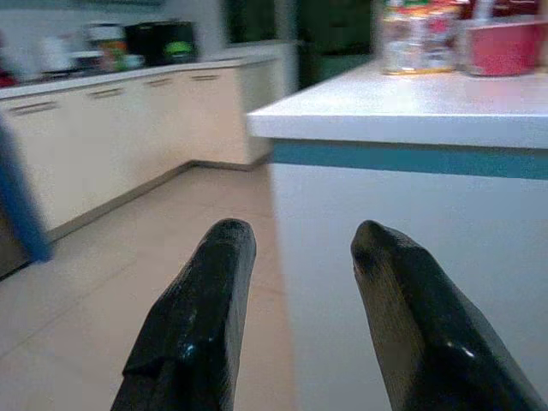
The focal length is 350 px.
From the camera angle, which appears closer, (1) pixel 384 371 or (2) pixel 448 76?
(1) pixel 384 371

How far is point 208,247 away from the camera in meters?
0.08

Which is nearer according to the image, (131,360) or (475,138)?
(131,360)

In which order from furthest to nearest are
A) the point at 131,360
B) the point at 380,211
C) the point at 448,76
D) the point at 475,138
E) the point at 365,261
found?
the point at 448,76, the point at 380,211, the point at 475,138, the point at 365,261, the point at 131,360

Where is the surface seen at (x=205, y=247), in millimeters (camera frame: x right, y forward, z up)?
(-16, 78, -9)

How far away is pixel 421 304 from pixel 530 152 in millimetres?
381

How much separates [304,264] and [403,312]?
0.49 metres

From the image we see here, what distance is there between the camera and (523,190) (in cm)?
37.0

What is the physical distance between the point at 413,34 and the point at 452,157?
44.2 cm

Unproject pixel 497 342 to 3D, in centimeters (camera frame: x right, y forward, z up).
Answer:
(4.0, 6.2, -2.4)

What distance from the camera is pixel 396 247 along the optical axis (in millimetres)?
77

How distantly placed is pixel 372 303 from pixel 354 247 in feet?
0.06

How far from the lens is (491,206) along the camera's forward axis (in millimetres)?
392

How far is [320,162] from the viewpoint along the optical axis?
46.7cm

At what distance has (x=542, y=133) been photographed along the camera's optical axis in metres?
0.33

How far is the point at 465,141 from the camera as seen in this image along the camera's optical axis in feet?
1.19

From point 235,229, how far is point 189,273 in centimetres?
1.9

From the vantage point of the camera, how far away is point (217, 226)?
0.289 ft

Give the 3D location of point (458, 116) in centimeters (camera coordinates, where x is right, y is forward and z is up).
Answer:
(19.0, 35.5, 9.5)

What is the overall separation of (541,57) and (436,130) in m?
0.37

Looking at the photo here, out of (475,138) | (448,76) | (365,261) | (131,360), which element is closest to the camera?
(131,360)

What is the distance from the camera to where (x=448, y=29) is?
2.238ft

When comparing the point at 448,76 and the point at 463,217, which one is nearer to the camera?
the point at 463,217
